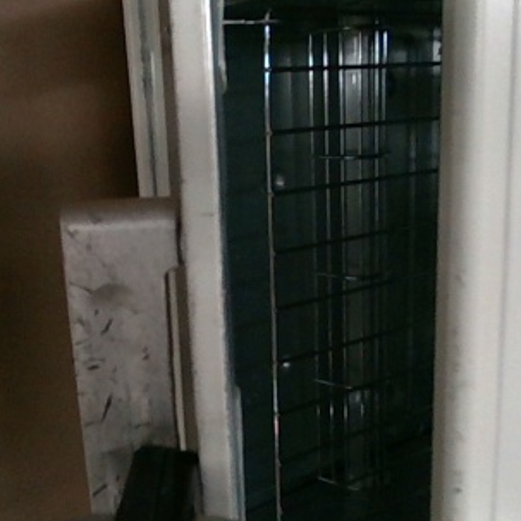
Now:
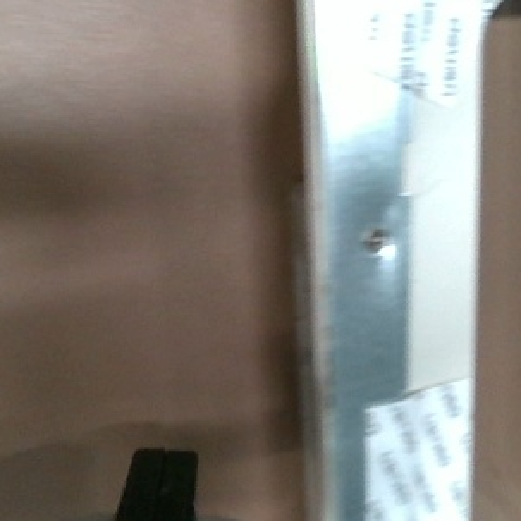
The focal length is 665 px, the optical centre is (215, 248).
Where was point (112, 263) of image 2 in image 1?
out of view
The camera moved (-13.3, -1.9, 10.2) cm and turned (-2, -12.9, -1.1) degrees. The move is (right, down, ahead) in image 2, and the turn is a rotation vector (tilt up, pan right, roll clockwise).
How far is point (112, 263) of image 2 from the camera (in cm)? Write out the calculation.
In image 1: out of view, so can't triangulate
Estimated depth: about 16.4 cm
